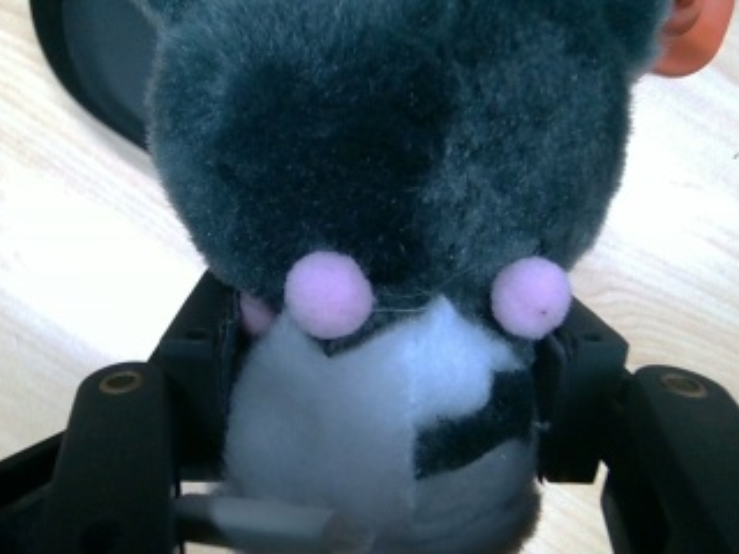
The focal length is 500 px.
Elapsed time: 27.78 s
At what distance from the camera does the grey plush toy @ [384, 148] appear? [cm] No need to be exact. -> 6 cm.
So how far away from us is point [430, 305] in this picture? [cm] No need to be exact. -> 7 cm.
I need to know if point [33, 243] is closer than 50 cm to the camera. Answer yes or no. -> Yes.
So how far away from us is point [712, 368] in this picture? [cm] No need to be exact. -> 29 cm.
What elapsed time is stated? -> The stated elapsed time is 27.78 s.
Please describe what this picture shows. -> A dark grey and white plush toy with pink pom-poms is positioned between the black jaws of a gripper, above a light wood-grain surface.
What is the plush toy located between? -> The black gripper jaws
